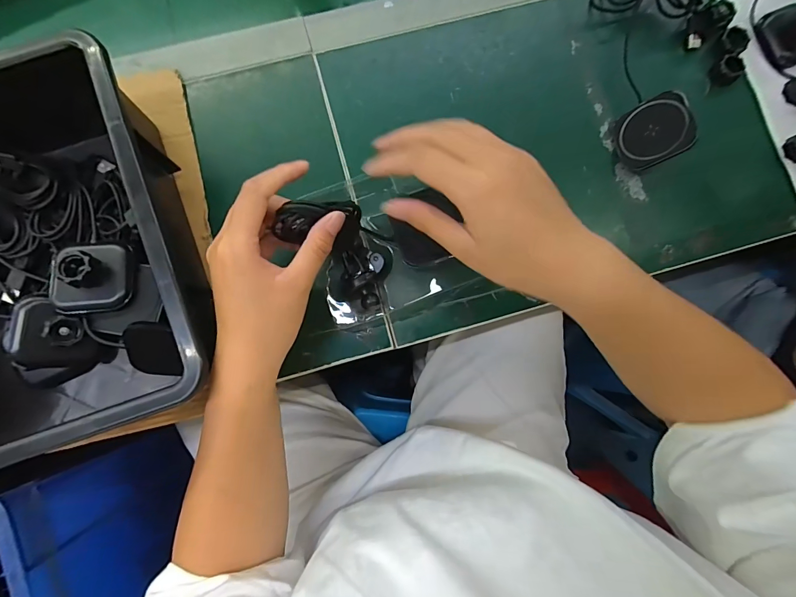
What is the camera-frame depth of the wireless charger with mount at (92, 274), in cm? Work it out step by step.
Opposite edges: (50, 278), (134, 278)
Physical span across the line of sight ≈ 6.7 cm
Apparent span = 134 - 50 = 84 px
Focal length ≈ 370 px
Depth = focal length * physical span / apparent span = 370 * 6.7 / 84 = 29.5 cm
